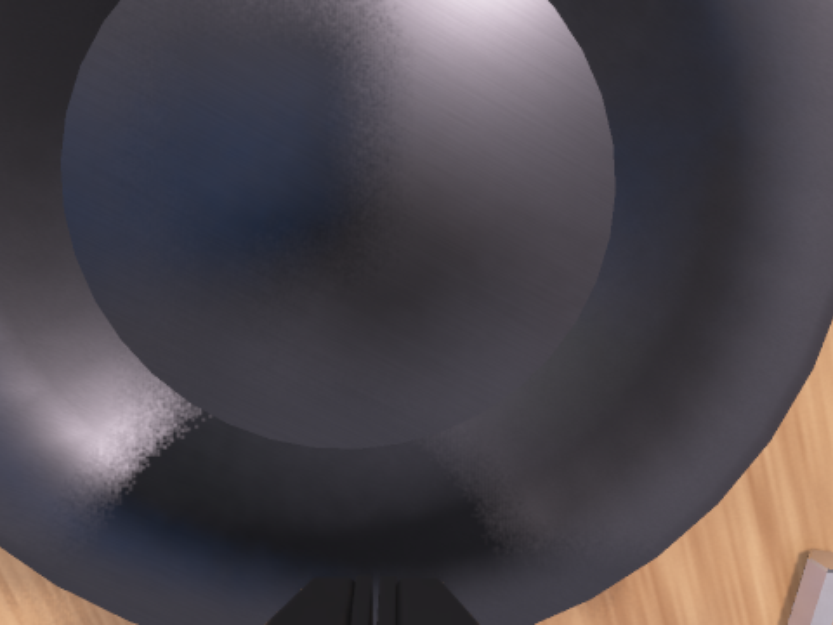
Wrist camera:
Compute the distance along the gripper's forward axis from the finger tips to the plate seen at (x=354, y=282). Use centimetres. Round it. 7 cm in the pointing direction.
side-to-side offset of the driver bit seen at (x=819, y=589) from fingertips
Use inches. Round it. It's 4 in right.
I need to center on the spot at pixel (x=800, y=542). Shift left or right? Pretty sure it's right.
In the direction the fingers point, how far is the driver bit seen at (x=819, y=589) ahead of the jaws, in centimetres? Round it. 6 cm along the approach axis.
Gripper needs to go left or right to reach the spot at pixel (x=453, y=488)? For the spot at pixel (x=453, y=488), it's right.
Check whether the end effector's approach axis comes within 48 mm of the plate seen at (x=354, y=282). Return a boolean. true
